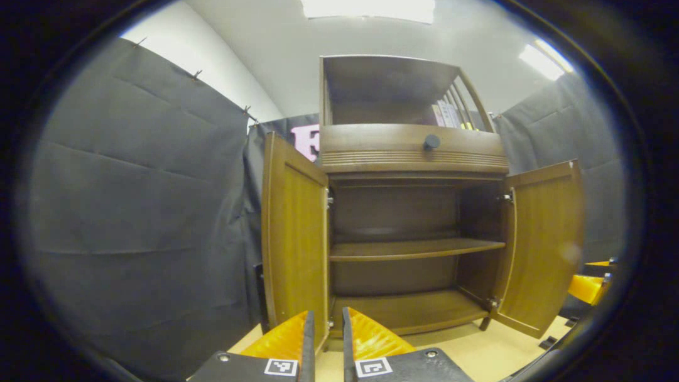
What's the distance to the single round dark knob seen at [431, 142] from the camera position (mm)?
499 millimeters.
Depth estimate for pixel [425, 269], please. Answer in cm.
80.1 centimeters.
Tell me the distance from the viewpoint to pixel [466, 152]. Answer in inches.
20.4 inches.
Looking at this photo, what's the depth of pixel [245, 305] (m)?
1.014 meters.
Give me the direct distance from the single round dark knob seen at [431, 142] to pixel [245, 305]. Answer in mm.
1421 millimeters.
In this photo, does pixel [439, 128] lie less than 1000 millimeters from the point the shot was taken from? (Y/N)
Y.
